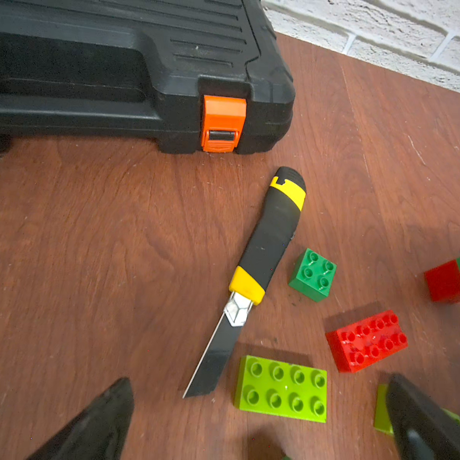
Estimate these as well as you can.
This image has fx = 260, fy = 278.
The distance from the camera to the dark green square brick at [313, 275] is 222 millimetres.
The span of the dark green square brick at [313, 275] from edge to edge is 35 millimetres.
Taking depth into account, the red oblong brick at [367, 341] and the yellow-black utility knife at [264, 254] are 110 millimetres apart.
The physical length of the lime oblong brick at [281, 388] comes to roughly 66 millimetres.
Seen from the camera, of the lime oblong brick at [281, 388] and the red oblong brick at [367, 341] the further one is the red oblong brick.
The yellow-black utility knife at [264, 254] lies at roughly 223 millimetres from the camera.
